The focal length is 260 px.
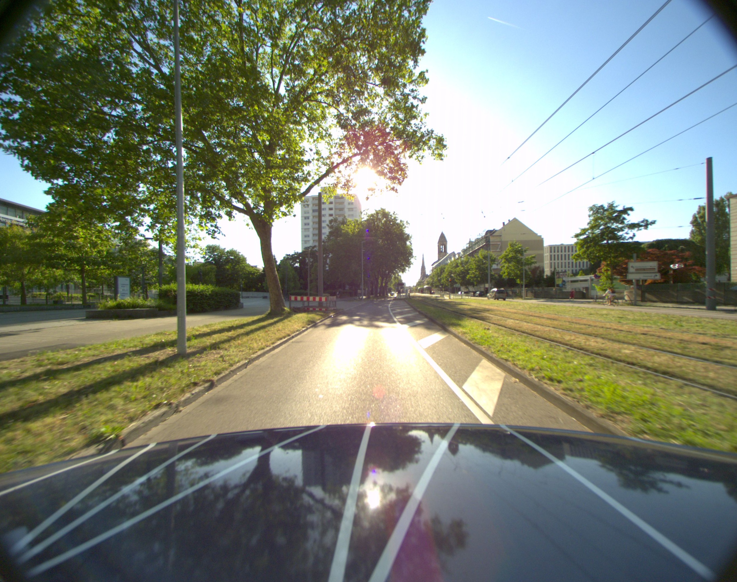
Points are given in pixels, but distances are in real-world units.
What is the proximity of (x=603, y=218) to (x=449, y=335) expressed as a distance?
27.2 m

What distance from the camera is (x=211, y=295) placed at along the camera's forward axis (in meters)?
16.7

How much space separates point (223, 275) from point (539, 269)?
8609 cm

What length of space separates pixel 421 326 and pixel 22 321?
18.2 meters

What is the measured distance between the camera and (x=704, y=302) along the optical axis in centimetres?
1820

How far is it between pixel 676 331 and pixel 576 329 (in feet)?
9.93

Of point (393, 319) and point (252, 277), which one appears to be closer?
point (393, 319)

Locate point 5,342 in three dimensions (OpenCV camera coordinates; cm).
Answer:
(-1026, 138, 728)

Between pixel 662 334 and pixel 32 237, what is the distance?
34.1 metres

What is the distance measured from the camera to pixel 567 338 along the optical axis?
745 cm

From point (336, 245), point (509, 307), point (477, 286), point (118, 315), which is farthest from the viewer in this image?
point (477, 286)

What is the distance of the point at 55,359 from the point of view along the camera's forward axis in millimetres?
5557

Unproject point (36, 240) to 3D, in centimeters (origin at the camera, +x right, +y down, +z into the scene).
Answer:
(-2317, -373, 1799)

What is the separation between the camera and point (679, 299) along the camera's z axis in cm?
2330

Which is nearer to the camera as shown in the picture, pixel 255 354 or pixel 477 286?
pixel 255 354

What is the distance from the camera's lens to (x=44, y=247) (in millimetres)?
17687

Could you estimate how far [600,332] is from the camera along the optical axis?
8.24 metres

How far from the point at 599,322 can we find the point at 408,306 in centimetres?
1398

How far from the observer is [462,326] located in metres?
10.2

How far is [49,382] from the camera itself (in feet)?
13.7

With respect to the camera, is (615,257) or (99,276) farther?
(615,257)

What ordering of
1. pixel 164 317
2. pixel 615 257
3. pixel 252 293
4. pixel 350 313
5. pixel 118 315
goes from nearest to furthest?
1. pixel 118 315
2. pixel 164 317
3. pixel 350 313
4. pixel 615 257
5. pixel 252 293

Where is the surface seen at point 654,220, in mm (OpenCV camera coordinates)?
(25760, -6642, 23472)
